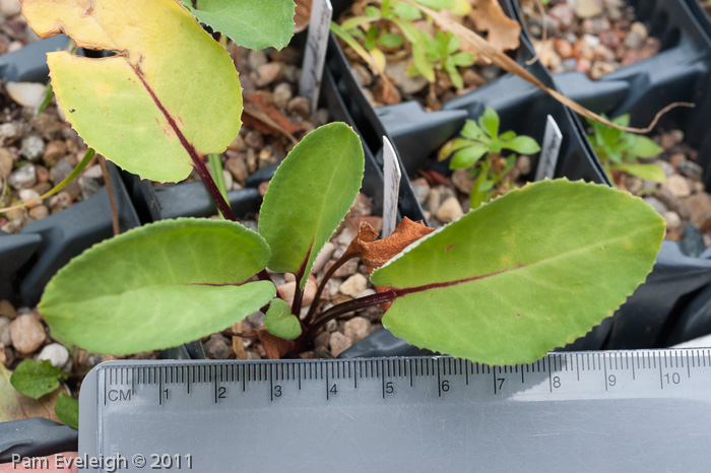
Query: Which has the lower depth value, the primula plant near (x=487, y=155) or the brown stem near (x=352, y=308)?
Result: the brown stem
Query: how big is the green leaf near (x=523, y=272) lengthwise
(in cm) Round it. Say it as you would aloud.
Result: five centimetres
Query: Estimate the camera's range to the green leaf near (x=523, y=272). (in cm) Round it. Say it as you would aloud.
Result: fifteen centimetres
